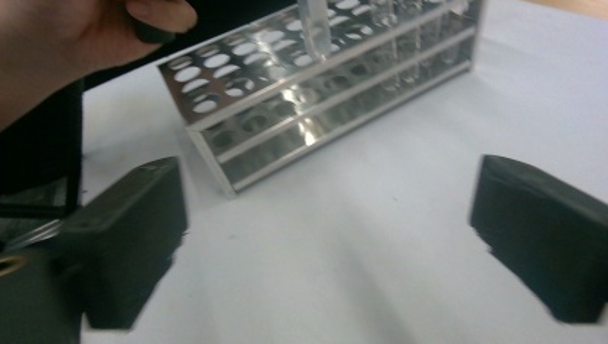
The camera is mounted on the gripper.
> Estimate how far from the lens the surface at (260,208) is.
22.9 centimeters
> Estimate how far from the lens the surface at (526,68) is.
27.4 centimeters
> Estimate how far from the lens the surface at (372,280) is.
17.9 centimeters
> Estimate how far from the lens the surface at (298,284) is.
18.6 centimeters
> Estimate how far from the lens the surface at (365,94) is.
25.3 centimeters
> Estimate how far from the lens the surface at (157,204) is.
7.9 centimeters
